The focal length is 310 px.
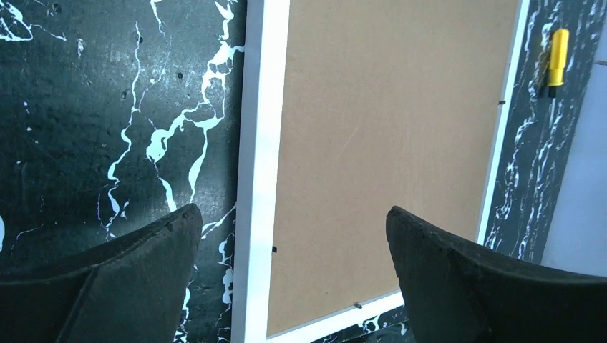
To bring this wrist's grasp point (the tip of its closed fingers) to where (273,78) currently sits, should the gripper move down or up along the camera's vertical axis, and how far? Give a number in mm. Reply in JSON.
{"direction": "up", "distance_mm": 79}

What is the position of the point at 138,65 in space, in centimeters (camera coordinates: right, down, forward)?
(-9.1, -6.3, 17.5)

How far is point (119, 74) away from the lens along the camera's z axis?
171mm

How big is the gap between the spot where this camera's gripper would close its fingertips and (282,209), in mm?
76

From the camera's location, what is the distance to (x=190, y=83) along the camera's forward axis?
193mm

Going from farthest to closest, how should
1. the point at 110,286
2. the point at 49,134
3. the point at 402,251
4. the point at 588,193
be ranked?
the point at 588,193 > the point at 49,134 > the point at 402,251 > the point at 110,286

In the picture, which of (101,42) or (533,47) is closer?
(101,42)

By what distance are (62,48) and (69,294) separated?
14.7 cm

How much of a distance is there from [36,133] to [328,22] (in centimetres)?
18.8

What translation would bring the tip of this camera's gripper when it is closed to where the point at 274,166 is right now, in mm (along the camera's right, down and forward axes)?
(-14, -23, 60)

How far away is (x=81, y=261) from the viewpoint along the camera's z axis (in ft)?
0.26

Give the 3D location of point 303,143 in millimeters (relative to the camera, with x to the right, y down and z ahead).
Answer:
(4, -23, 224)

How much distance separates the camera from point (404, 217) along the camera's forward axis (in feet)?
0.41

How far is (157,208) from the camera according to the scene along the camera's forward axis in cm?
19.6

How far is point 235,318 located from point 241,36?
201 millimetres

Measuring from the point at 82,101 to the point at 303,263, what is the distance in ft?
0.60

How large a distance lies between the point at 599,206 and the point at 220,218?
0.77m

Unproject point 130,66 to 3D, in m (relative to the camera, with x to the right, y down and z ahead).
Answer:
(-0.095, -0.061, 0.173)

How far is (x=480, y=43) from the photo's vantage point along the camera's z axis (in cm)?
32.6

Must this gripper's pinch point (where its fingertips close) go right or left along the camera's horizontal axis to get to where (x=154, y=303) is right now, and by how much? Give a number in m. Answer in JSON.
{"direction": "left", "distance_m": 0.045}

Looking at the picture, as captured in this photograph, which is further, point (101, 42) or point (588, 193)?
point (588, 193)

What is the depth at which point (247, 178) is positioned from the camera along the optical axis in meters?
0.21

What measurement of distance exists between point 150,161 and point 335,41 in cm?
15.1

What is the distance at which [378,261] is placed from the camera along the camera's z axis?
0.30 m

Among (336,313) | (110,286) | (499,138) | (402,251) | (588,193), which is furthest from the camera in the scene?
(588,193)

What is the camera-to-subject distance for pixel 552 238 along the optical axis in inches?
26.65
